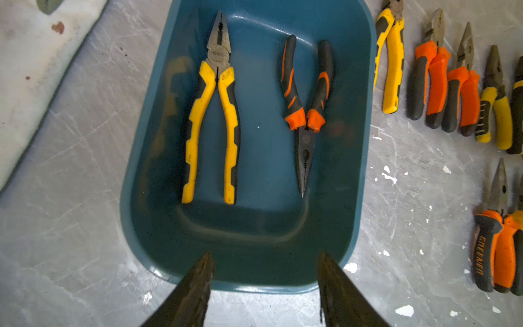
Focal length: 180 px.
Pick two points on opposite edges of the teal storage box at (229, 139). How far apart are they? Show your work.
Real size ≈ 16.5 cm
Opposite edges: (136, 132), (367, 150)
Apparent size = √((367 − 136)² + (150 − 132)²) = 232 px
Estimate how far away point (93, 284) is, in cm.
15.2
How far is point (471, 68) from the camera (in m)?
0.282
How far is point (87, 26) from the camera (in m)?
0.164
